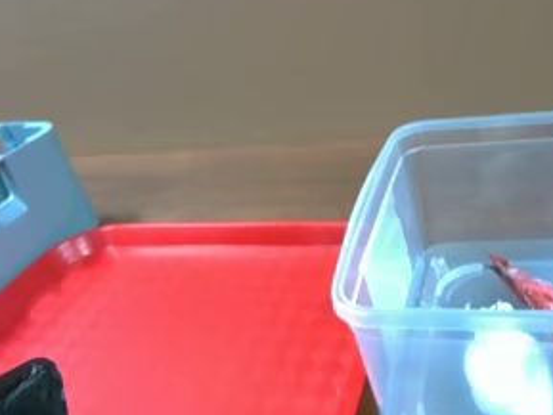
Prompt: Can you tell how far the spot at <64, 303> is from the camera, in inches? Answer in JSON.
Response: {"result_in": 19.4}

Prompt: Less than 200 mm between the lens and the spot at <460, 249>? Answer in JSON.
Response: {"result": false}

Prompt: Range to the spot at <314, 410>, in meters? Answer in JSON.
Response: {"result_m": 0.336}

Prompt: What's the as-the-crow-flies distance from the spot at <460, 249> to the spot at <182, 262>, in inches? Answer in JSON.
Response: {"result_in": 8.5}

